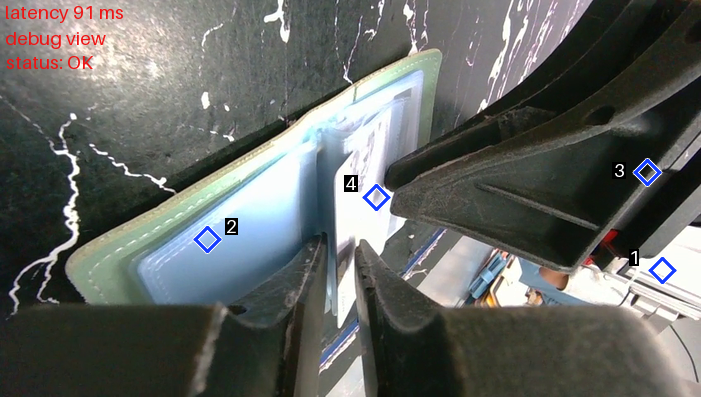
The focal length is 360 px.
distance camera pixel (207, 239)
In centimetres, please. about 9.9 centimetres
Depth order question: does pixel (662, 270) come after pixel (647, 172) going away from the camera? yes
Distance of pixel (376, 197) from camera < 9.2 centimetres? no
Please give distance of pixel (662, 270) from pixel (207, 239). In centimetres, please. about 78.5 centimetres
